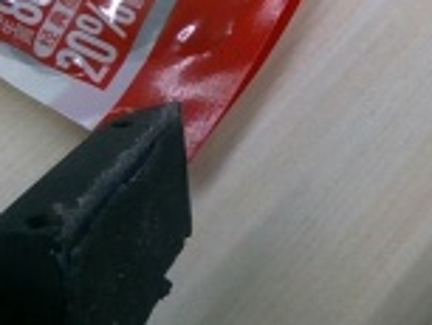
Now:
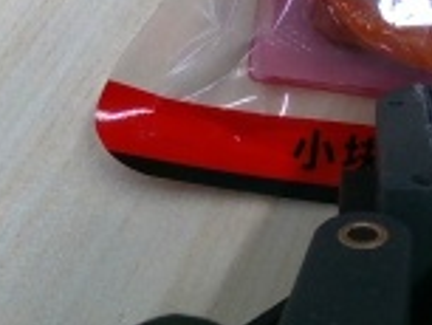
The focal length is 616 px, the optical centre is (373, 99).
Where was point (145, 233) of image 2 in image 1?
out of view
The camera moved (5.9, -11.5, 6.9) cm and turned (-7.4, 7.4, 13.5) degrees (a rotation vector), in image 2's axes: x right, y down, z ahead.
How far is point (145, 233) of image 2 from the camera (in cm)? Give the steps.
Same point in image 1: out of view, so can't triangulate
Depth by eye ≈ 10.4 cm
